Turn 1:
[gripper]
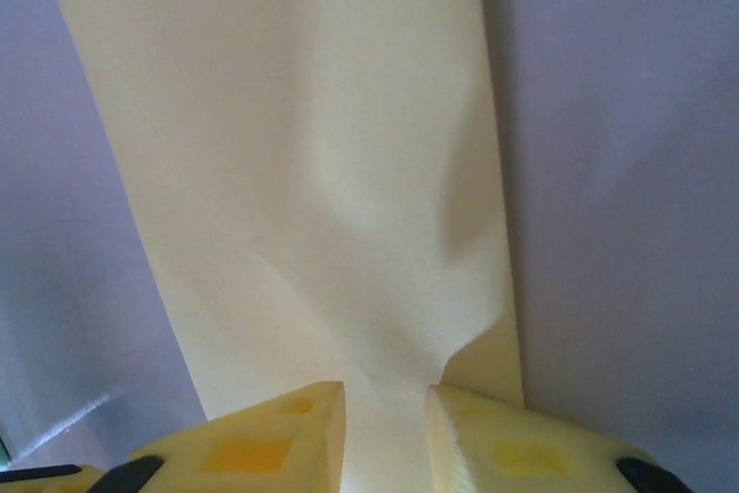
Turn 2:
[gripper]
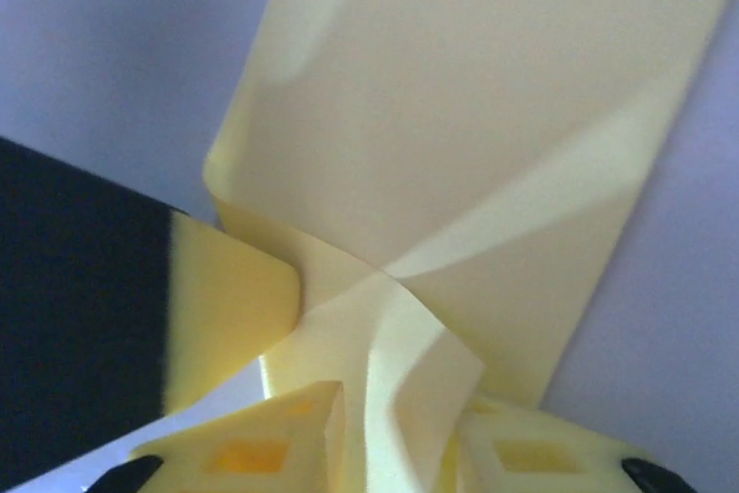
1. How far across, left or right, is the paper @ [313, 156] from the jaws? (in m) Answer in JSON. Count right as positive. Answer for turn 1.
{"right_m": -0.013}
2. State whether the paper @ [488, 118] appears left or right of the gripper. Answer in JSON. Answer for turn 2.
{"value": "right"}
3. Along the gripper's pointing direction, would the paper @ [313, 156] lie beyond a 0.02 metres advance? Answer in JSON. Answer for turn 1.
{"value": false}
